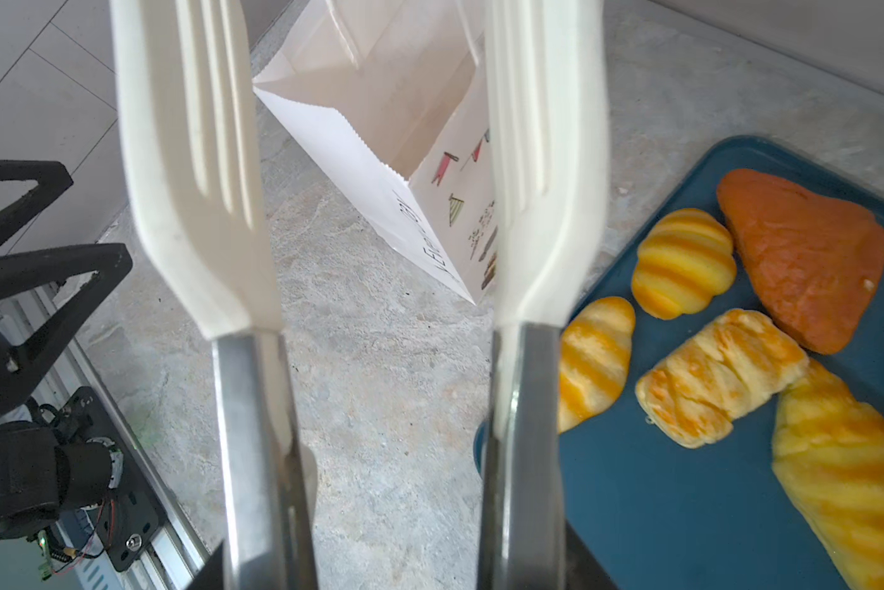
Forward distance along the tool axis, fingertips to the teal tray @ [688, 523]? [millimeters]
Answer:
145 mm
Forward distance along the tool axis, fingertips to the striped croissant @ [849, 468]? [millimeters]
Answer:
125 mm
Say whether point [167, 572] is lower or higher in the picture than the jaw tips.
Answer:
lower
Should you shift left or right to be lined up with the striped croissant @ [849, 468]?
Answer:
right
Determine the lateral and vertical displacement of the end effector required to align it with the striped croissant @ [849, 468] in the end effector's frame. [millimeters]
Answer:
right: 303 mm, then down: 153 mm
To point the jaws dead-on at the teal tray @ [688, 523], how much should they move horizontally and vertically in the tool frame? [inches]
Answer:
right: 9.3 in, then down: 9.4 in
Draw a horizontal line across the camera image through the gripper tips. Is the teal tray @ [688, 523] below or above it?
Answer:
below
